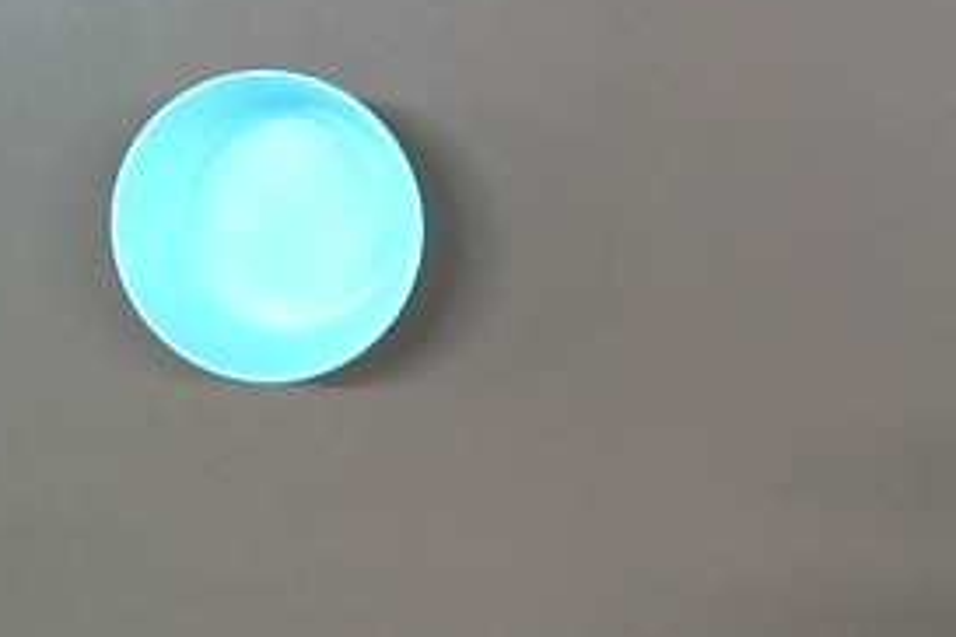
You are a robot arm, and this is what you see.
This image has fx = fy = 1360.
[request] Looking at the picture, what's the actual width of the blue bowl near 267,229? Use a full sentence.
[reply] A gripper closing on the blue bowl near 267,229 needs an opening of about 12.0 centimetres.
